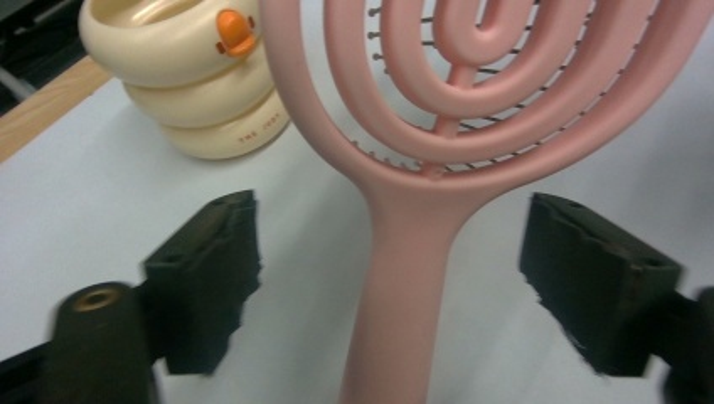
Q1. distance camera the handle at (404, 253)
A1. 10.5 centimeters

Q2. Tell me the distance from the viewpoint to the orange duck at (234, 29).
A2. 18.3 centimeters

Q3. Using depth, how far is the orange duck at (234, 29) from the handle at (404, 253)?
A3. 14.9 centimeters

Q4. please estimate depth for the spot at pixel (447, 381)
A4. 17.0 centimeters

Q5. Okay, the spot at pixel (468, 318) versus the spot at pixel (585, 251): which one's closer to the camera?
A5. the spot at pixel (585, 251)

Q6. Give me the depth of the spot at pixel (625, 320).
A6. 6.8 centimeters

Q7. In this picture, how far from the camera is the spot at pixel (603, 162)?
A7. 21.5 centimeters

